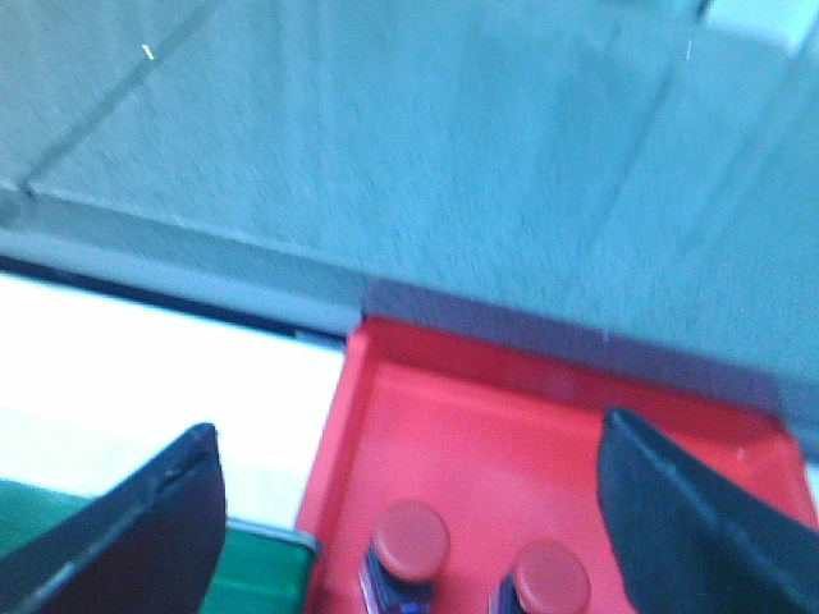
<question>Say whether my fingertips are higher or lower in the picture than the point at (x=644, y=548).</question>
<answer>higher</answer>
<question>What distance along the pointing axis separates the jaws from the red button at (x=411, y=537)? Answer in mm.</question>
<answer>147 mm</answer>
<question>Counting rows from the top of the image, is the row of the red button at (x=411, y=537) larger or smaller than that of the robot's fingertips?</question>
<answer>larger</answer>
